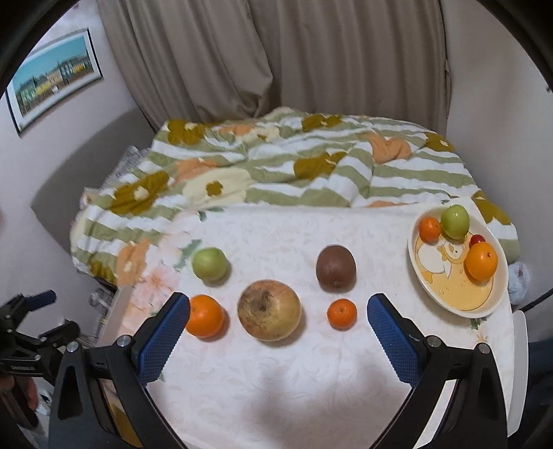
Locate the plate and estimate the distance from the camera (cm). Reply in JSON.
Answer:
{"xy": [449, 294], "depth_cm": 21.7}

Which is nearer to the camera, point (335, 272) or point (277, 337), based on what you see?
point (277, 337)

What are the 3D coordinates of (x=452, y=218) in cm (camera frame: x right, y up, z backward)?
(27.2, 2.7, -24.7)

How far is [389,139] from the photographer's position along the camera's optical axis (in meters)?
0.82

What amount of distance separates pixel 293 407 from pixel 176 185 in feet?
2.93

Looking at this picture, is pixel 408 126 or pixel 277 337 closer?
pixel 277 337

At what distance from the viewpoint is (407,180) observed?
0.66 meters

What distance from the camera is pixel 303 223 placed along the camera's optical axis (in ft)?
1.18

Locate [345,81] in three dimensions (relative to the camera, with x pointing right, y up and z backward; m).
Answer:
(0.417, 0.947, -1.002)

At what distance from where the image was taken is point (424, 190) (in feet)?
1.89

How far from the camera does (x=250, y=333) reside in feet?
0.71

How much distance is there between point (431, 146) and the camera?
750mm

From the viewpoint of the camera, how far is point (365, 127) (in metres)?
0.90

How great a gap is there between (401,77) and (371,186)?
3.093ft

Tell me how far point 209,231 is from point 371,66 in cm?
129.7

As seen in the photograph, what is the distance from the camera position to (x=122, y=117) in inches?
40.93

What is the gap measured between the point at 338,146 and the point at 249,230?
65.3 cm
